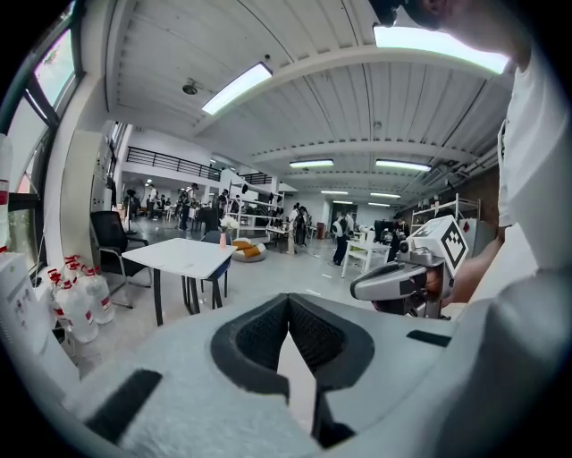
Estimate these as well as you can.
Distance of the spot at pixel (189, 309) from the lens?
about 1.137 metres
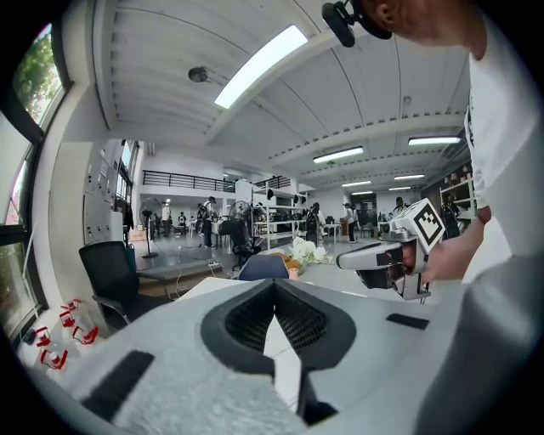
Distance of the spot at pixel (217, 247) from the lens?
about 3.689 metres
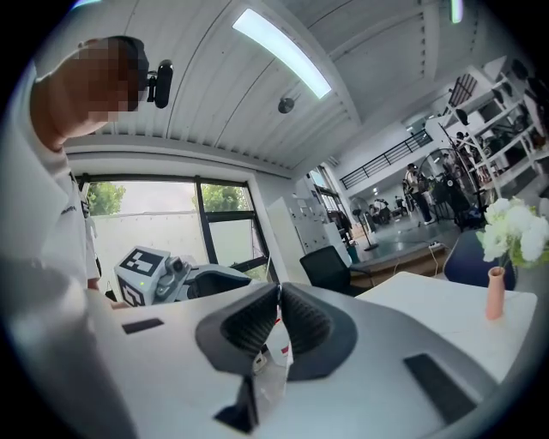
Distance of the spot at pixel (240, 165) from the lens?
about 2.111 metres
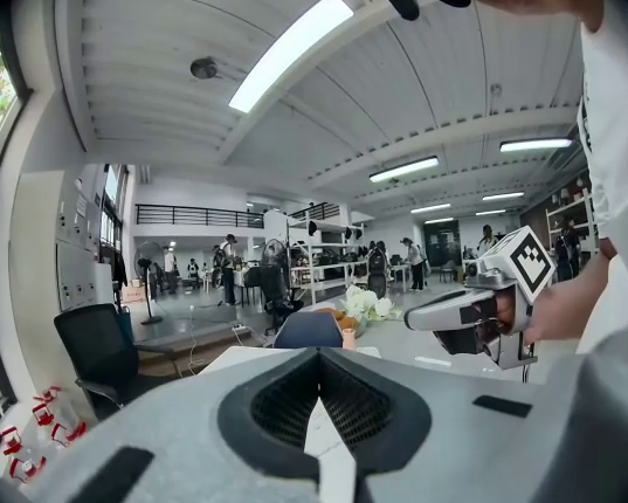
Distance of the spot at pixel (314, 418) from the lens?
about 0.349 metres
